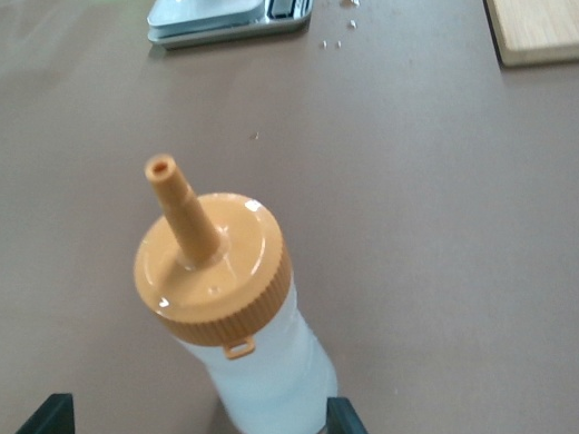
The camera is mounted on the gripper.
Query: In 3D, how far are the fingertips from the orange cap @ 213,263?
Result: 6.2 centimetres
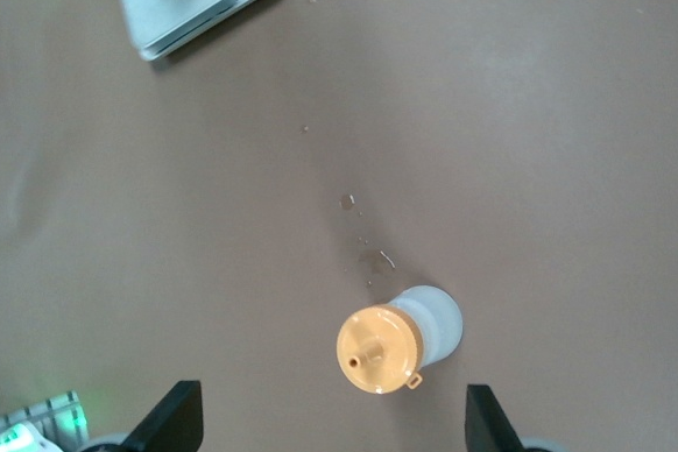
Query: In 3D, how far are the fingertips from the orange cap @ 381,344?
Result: 11.5 centimetres
